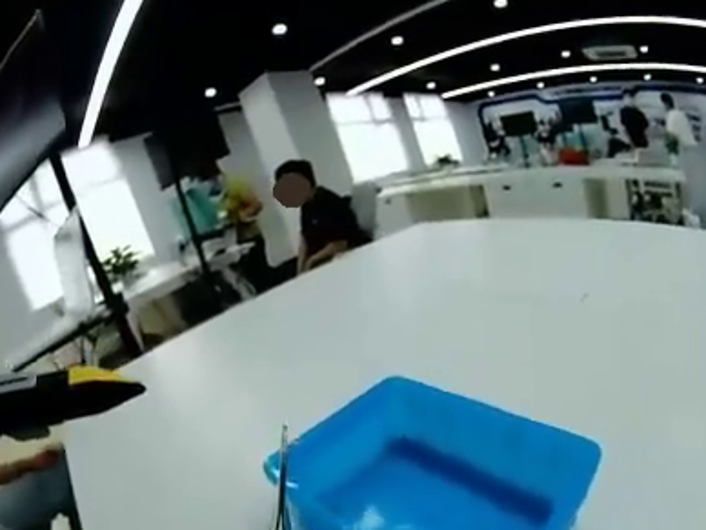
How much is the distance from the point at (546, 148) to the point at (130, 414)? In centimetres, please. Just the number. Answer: 581.5
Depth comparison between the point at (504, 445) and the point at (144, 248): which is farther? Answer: point at (144, 248)
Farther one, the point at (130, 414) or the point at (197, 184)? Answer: point at (197, 184)
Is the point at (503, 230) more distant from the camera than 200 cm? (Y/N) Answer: N.
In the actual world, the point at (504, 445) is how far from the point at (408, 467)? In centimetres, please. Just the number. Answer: 7.7
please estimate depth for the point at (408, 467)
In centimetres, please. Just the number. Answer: 24.4
